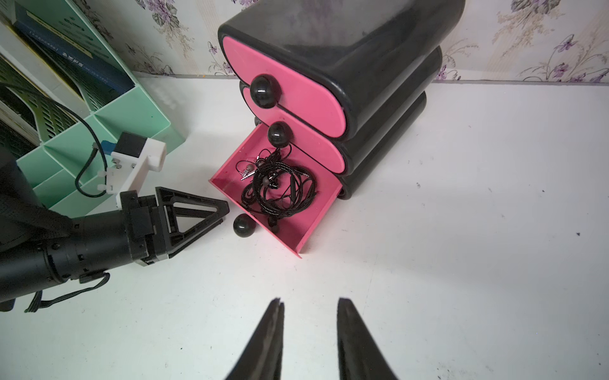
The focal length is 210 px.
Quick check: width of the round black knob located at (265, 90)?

2.9 cm

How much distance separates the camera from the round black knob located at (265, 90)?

Close to 20.2 cm.

